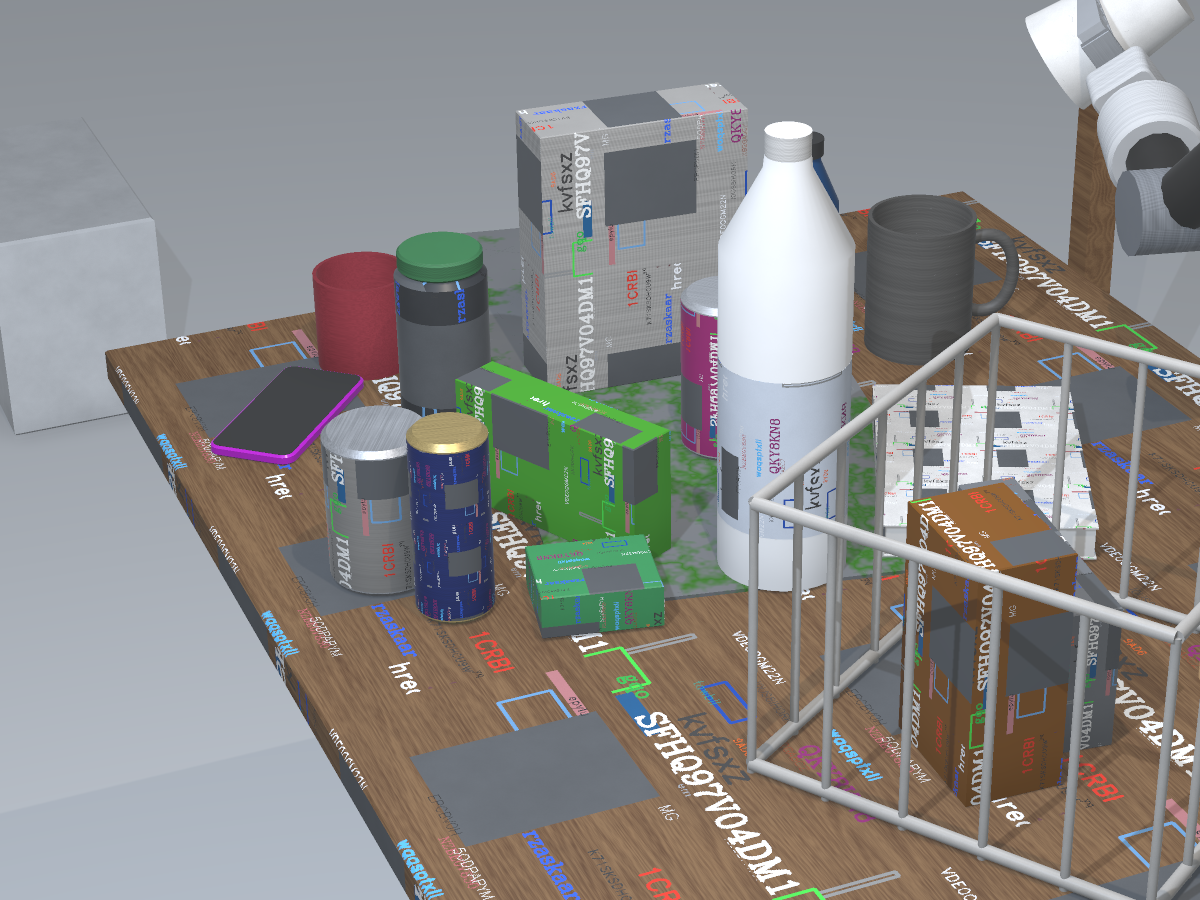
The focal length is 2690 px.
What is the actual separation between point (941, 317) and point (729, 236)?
412 mm

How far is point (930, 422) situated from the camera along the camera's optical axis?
6.398 feet

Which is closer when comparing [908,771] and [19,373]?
[908,771]

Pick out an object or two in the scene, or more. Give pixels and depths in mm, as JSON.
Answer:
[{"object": "cup", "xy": [1125, 27], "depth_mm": 2068}]

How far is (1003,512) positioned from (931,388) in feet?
1.455

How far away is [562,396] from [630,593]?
0.174m

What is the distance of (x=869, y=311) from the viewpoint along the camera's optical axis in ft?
6.903

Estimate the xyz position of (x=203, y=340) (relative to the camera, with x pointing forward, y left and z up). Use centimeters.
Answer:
(215.7, 31.8, 8.8)

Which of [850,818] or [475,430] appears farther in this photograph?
[475,430]

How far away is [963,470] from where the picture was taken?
1.885 metres

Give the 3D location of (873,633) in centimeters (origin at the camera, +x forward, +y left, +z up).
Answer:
(170.6, -17.4, -11.7)

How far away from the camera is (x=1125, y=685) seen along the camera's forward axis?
1689mm

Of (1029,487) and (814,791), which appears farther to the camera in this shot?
(1029,487)

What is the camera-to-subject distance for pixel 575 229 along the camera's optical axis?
1993 millimetres

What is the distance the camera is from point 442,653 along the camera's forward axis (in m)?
1.736

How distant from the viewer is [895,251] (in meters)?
2.056

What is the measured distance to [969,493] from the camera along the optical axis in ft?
5.195

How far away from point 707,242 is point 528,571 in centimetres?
36.8
